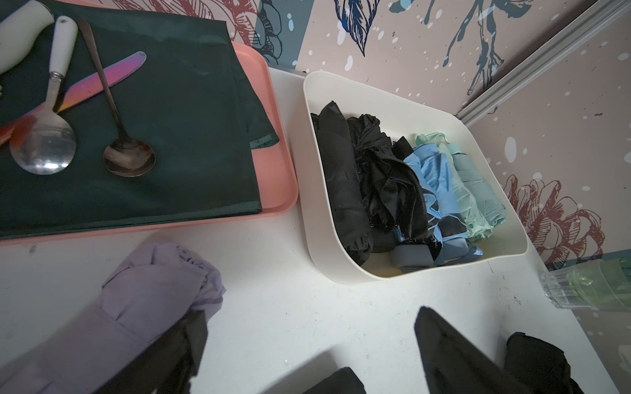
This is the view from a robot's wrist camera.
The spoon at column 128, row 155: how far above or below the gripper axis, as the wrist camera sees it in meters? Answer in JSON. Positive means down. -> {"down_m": -0.026}
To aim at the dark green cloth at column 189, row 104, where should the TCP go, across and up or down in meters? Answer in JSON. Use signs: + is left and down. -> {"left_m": 0.144, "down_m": -0.057}
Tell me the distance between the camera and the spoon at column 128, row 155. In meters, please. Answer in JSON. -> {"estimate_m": 0.199}
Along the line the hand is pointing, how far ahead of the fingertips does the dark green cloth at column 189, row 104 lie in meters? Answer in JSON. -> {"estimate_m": 0.215}
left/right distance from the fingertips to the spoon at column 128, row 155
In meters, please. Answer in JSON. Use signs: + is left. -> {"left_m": 0.165}
